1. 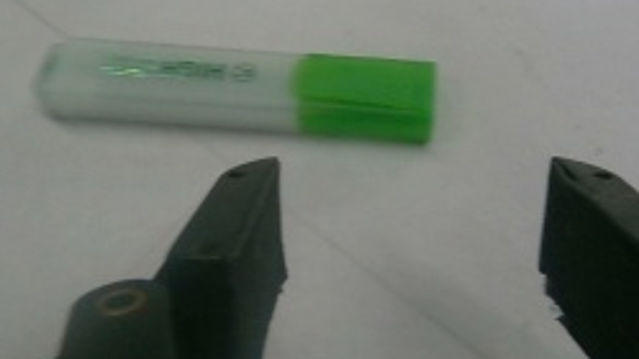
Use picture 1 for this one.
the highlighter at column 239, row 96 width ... 23 millimetres
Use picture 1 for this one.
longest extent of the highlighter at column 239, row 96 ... 119 millimetres
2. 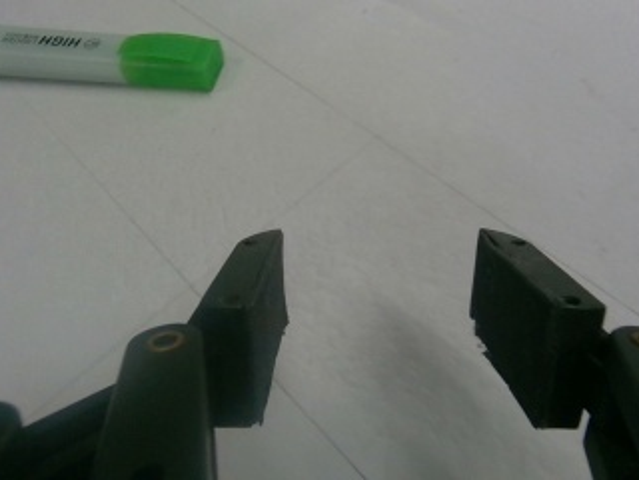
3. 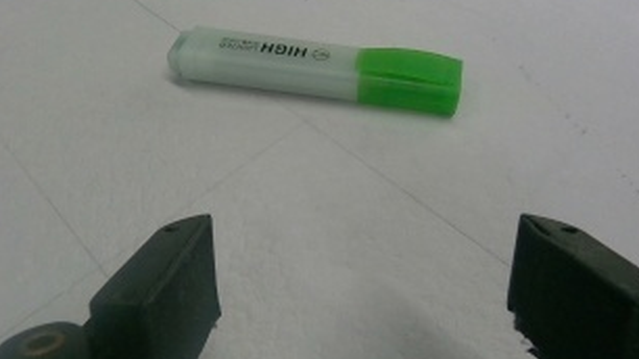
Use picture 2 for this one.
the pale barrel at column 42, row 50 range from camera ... 192 millimetres
